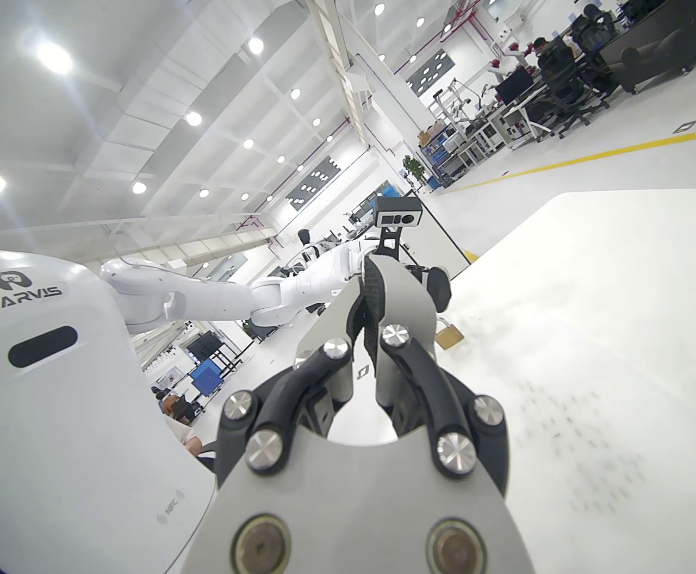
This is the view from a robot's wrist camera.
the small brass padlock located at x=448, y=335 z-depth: 0.46 m.
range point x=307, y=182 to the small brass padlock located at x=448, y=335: 6.10 m.
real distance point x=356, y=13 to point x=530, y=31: 3.31 m.
